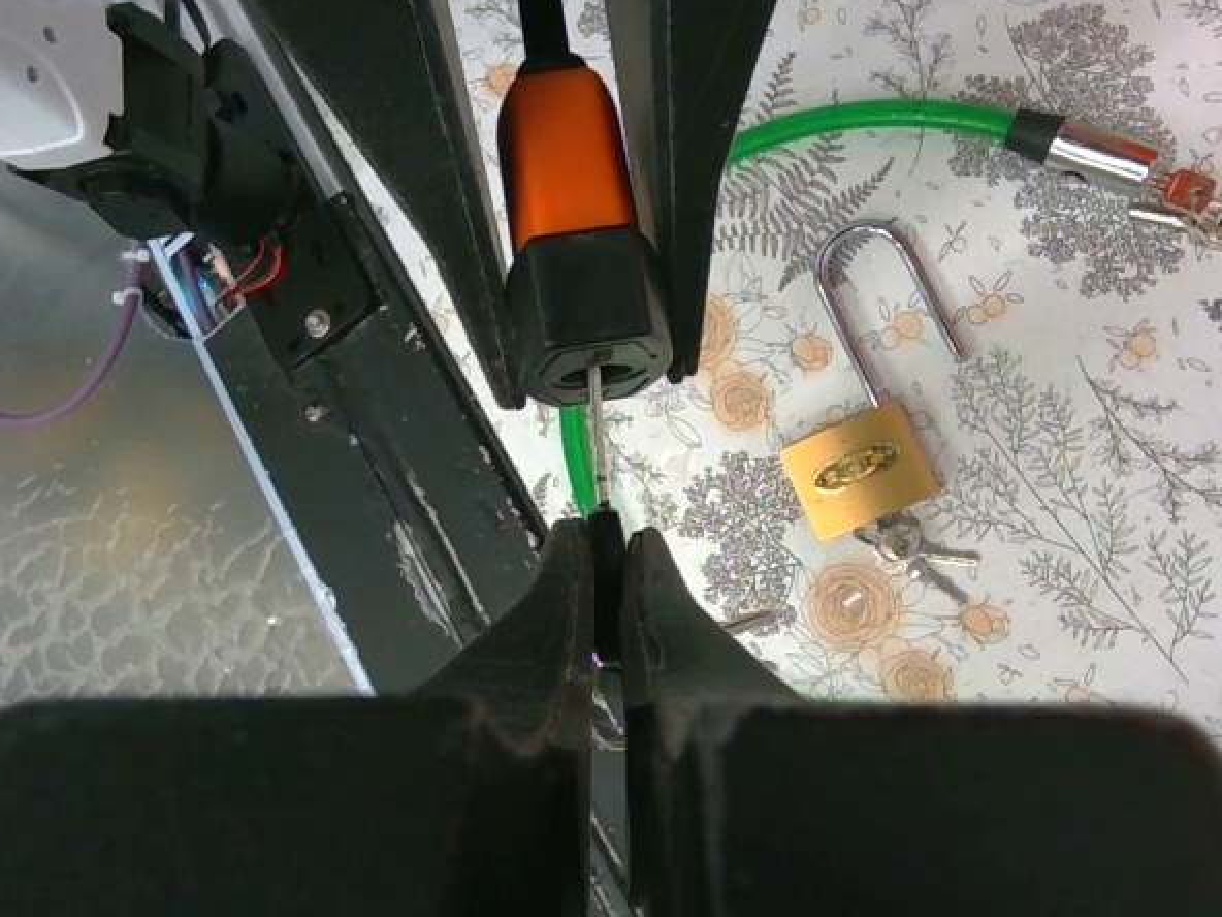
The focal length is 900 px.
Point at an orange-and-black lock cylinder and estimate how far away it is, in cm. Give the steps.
Position in the image: (583, 277)
Edge pixels: (503, 183), (625, 161)
Apparent span = √((625 - 503)² + (183 - 161)²) = 124 px
Real span ≈ 1.8 cm
Depth = focal length · real span / apparent span = 900 · 1.8 / 124 = 13.1 cm
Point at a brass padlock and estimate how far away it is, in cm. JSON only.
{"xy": [857, 467], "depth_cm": 38.6}
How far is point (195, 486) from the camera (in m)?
0.516
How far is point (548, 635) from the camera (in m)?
0.095
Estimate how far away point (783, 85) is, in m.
0.424
